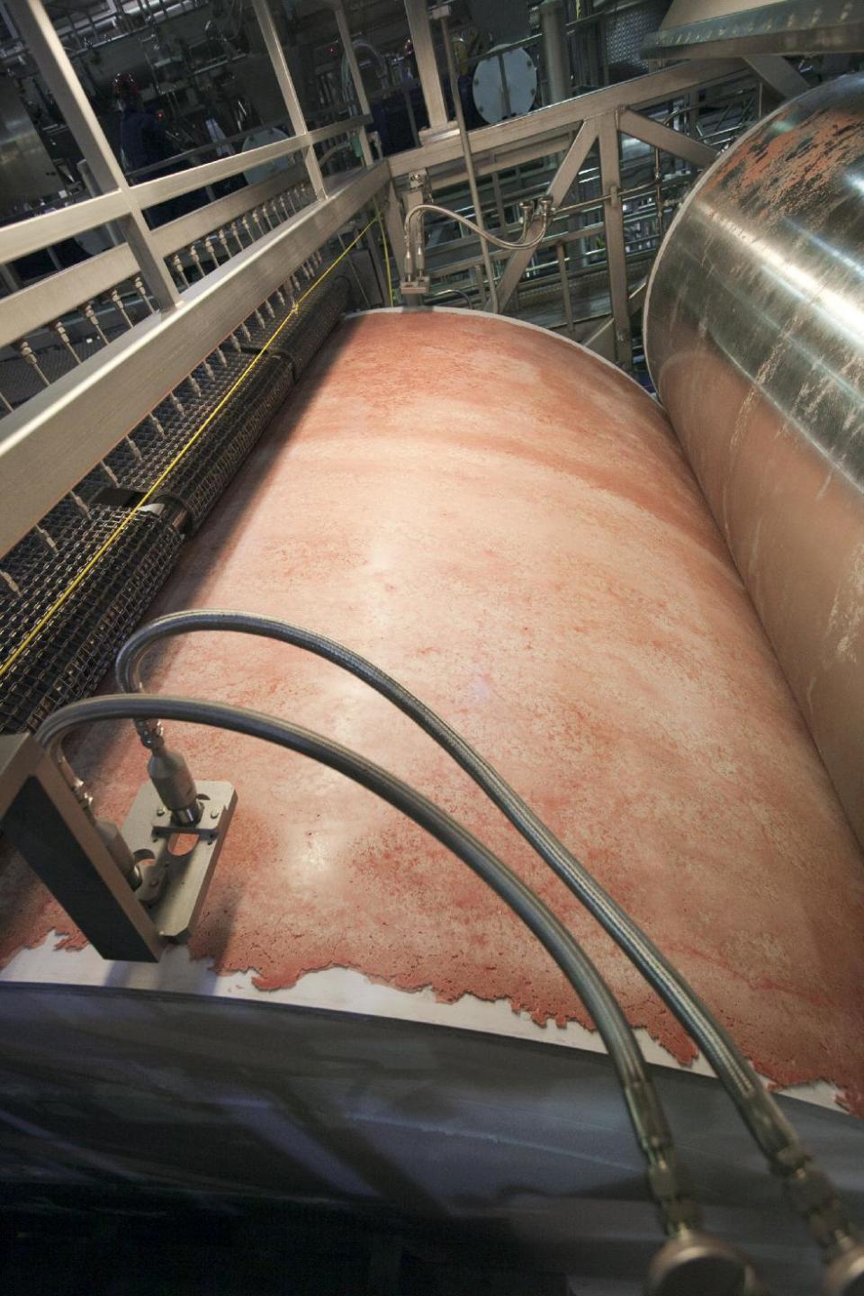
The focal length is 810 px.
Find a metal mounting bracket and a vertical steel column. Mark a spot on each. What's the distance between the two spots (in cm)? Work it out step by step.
Metal mounting bracket: pixel (176, 856), depth ≈ 96.3 cm
Vertical steel column: pixel (469, 164), depth ≈ 252.7 cm
Offset in the image plane ≈ 179.7 cm
Depth offset = 252.7 - 96.3 = 156.4 cm
Straight-line distance = √(offset in the image plane² + depth offset²) = √(179.7² + 156.4²) = 238.2 cm
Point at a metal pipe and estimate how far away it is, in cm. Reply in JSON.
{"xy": [487, 869], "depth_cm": 80.2}
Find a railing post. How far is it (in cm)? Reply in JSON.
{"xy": [616, 238], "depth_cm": 262.9}
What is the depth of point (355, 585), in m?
1.252
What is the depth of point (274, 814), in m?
1.014
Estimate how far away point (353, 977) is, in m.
0.909
